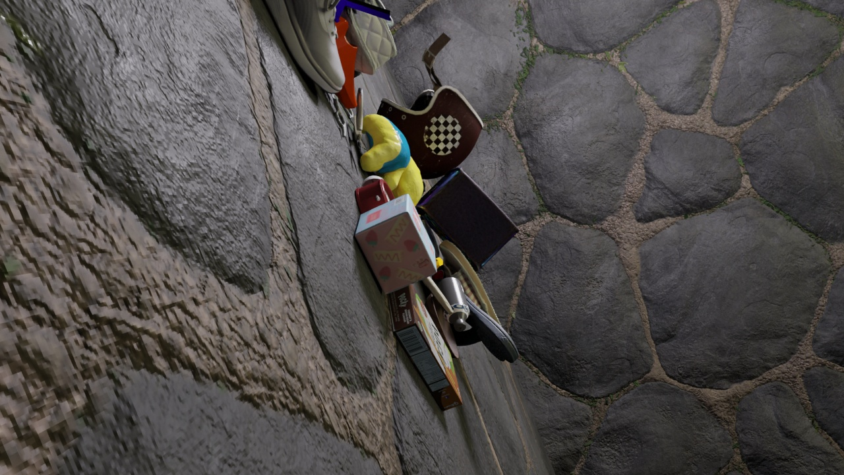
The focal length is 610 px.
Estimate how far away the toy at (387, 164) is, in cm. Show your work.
Opposite edges: (376, 114), (414, 204)
Real span ≈ 18.3 cm
Span in the image = √((414 − 376)² + (204 − 114)²) = 98 px
Depth = focal length × real span ÷ span in the image = 610 × 18.3 ÷ 98 = 113.9 cm
